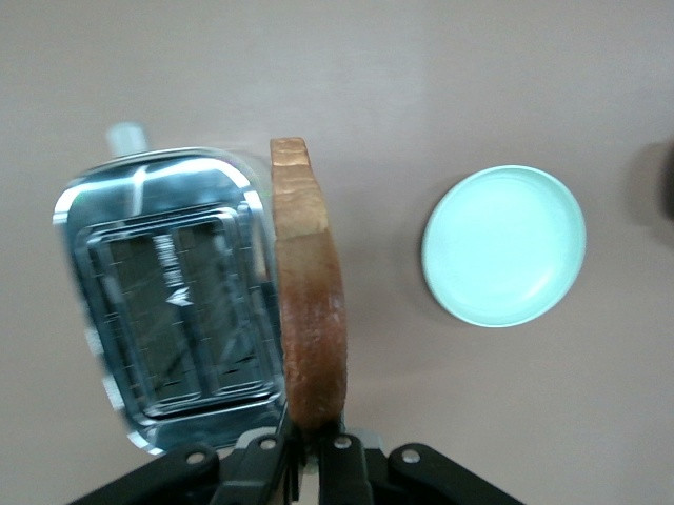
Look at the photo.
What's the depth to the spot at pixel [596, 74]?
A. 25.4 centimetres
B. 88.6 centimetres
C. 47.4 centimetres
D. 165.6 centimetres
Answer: C.
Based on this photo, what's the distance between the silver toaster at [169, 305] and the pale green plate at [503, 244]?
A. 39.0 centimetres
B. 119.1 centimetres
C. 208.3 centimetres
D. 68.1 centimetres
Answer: A.
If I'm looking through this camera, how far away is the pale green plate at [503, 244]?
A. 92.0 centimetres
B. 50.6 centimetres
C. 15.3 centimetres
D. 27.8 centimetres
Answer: B.
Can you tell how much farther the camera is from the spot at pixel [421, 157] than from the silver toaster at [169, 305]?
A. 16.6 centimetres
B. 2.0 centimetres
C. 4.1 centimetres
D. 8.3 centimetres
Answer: A.
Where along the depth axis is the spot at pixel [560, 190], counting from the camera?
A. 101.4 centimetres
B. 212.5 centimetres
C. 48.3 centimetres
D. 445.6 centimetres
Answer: C.
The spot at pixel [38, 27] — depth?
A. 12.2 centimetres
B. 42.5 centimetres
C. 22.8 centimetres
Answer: B.
